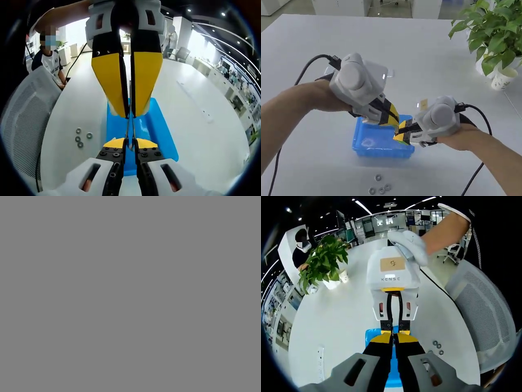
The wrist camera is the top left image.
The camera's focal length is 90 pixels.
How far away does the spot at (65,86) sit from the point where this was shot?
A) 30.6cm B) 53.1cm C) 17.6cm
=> A
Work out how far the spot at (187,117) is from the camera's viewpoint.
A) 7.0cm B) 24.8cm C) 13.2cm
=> B
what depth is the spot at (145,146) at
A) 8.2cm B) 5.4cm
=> A
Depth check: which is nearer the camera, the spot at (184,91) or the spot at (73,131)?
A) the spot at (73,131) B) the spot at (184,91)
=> A
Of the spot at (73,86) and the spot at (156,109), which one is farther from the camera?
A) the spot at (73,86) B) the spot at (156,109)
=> A
